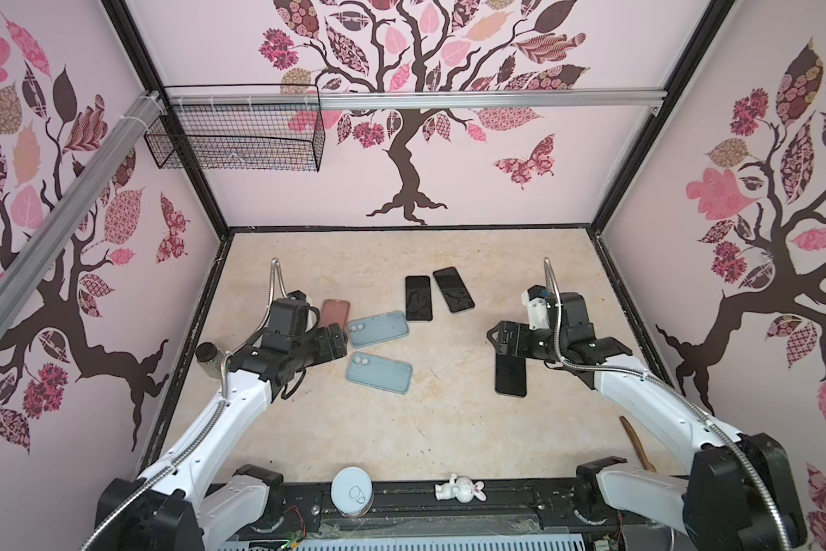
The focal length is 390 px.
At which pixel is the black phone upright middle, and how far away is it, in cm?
(417, 288), 109.2 cm
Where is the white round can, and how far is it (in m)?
(352, 493), 0.721 m
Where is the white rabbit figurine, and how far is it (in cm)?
(461, 489), 74.6 cm
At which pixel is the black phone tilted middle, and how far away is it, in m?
(451, 286), 1.083 m
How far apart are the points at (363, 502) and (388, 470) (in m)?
0.103
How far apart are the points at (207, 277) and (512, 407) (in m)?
0.918
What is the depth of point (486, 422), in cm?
86.4
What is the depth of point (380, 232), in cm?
122.5
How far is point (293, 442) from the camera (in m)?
0.841
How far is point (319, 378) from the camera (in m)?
0.925
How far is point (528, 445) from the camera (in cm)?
83.5
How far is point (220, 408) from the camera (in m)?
0.497
